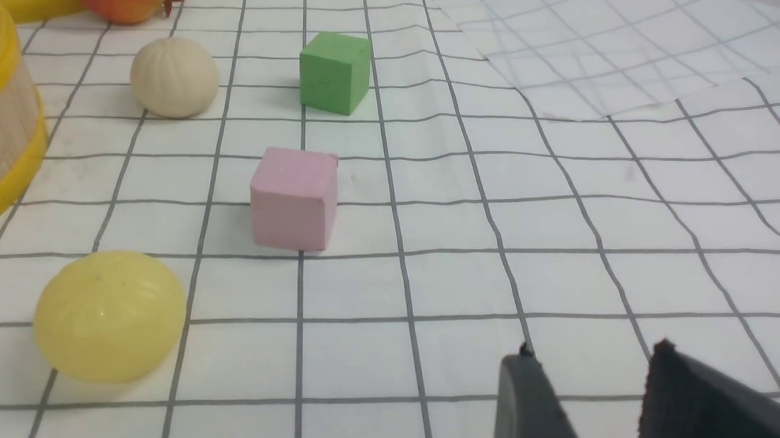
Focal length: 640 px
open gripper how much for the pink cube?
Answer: Around 40 mm
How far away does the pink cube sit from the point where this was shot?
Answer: Around 296 mm
